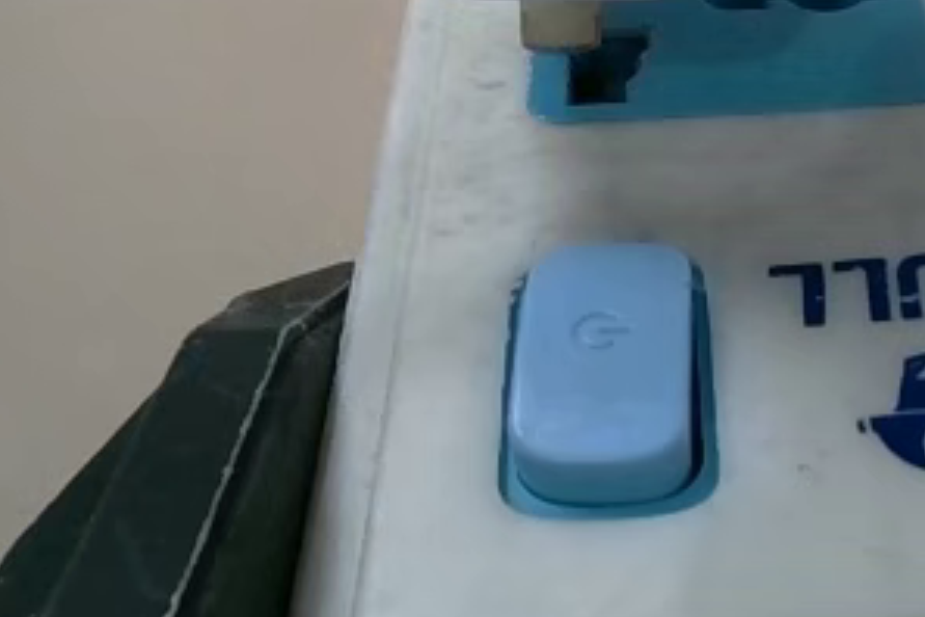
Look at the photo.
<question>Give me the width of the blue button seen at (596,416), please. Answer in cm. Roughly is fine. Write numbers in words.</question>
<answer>one centimetre</answer>
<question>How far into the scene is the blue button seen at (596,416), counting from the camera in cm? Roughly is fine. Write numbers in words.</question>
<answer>seven centimetres</answer>
